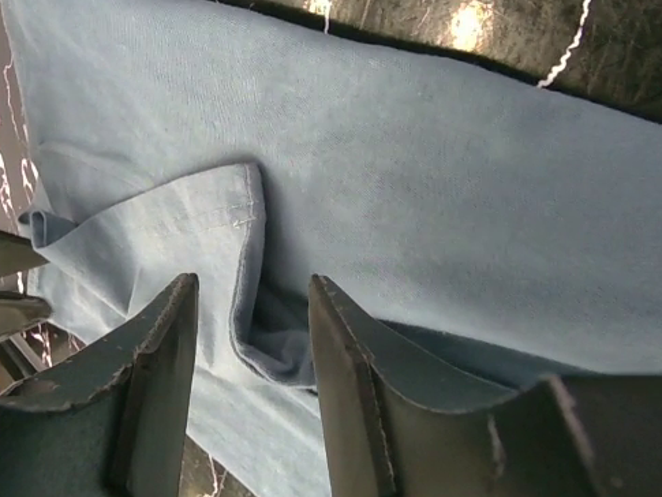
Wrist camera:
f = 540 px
[request] Compute the lateral displacement of the cloth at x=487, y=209 from the center of the fingertips.
A. 2.7in to the left
B. 2.7in to the right
[reply] B. 2.7in to the right
[request] how far in front of the tool tip is the cloth, along the approach
A. 1.5in
B. 0.7in
[reply] B. 0.7in
